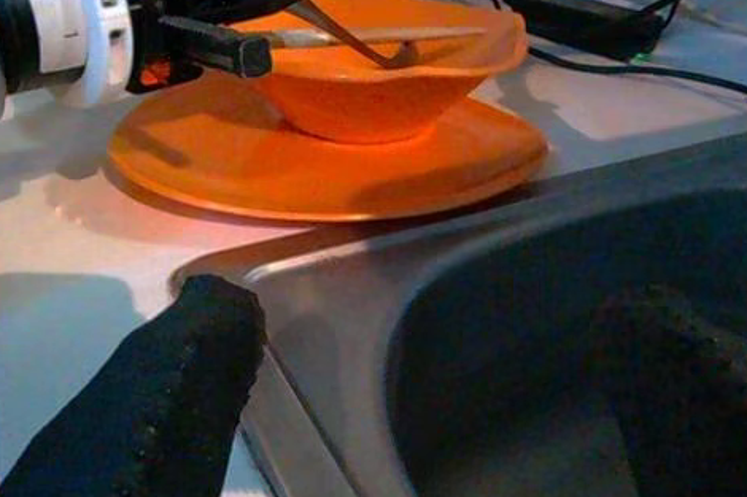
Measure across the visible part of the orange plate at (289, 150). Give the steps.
Physical size ≈ 21.3 cm
Opposite edges: (114, 133), (530, 174)
Size in pixels = sqrt((530 - 114)^2 + (174 - 133)^2) = 418 px
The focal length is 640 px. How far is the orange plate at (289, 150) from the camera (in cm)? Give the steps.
Depth = focal length * physical size / size in pixels = 640 * 21.3 / 418 = 32.6 cm
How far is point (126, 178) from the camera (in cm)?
32.0
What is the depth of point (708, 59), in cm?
51.0
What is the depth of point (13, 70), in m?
0.185
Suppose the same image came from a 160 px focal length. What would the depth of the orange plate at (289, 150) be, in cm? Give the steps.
Depth = focal length * physical size / size in pixels = 160 * 21.3 / 418 = 8.2 cm
